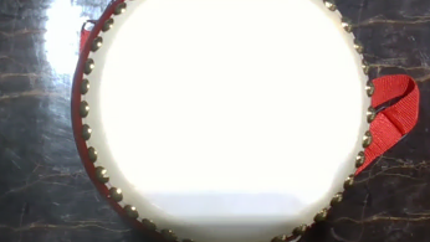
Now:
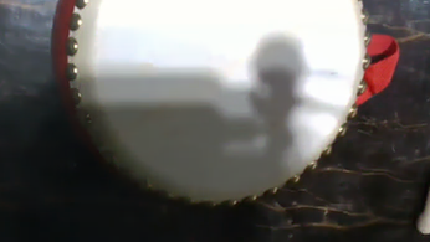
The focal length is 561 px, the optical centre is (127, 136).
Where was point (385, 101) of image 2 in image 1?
[419, 141]
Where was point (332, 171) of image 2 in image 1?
[379, 220]
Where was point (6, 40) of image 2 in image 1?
[38, 126]
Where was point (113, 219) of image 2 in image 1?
out of view
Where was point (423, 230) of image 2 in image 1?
out of view
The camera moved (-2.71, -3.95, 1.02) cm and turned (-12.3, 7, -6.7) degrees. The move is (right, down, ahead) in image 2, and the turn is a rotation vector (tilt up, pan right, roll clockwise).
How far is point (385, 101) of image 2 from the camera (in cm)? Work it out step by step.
In image 1: (419, 141)
Lens distortion: small
With the camera's turn undone = (419, 141) rotated by (12.3, -7, 6.7) degrees = (345, 51)
Shift in y = 51 - 101 = -50 px
Pixels from centre = 51 - 136 = -85 px
Depth = (focal length · move down - pixels from centre · move ahead) / shift = (561 · (-3.95) - (-85) · 1.02) / (-50) = (-2215.95 - (-86.7)) / (-50) = -2129.25 / (-50) = 42.6 cm
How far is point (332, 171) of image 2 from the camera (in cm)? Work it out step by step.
In image 1: (379, 220)
Lens distortion: small
With the camera's turn undone = (379, 220) rotated by (12.3, -7, 6.7) degrees = (294, 121)
Shift in y = 121 - 171 = -50 px
Pixels from centre = 121 - 136 = -15 px
Depth = (focal length · move down - pixels from centre · move ahead) / shift = (561 · (-3.95) - (-15) · 1.02) / (-50) = (-2215.95 - (-15.3)) / (-50) = -2200.65 / (-50) = 44.0 cm
